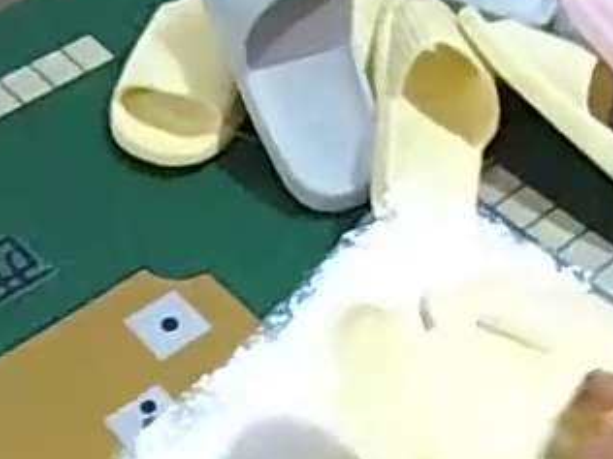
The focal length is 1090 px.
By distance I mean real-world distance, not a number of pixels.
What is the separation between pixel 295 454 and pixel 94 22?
1.690ft

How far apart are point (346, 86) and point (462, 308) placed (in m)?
0.265

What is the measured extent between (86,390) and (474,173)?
329 mm

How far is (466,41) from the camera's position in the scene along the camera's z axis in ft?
2.716

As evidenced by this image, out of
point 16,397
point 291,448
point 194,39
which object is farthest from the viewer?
point 194,39

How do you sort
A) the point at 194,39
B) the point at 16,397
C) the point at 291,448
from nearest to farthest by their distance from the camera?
the point at 291,448 → the point at 16,397 → the point at 194,39

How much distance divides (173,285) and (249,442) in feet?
0.660

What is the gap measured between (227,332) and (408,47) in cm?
26.0

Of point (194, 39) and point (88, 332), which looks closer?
point (88, 332)

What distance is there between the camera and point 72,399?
694 mm

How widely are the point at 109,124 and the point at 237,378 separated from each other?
1.036 ft

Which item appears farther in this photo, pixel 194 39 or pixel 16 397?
pixel 194 39

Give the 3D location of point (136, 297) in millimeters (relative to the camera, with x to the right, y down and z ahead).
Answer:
(-118, 47, 753)

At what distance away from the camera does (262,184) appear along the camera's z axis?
83.0 centimetres

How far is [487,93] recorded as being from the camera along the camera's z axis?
0.820 meters

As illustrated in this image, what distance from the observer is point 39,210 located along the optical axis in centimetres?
82.9

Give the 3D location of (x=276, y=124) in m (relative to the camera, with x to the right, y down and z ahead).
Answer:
(-0.022, -0.077, 0.813)

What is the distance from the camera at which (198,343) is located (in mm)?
737

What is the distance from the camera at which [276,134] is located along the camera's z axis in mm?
812

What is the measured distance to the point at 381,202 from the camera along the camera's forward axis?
0.758 metres

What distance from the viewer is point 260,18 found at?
0.806m

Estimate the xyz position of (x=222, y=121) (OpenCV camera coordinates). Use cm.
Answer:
(-6.5, -8.3, 84.1)
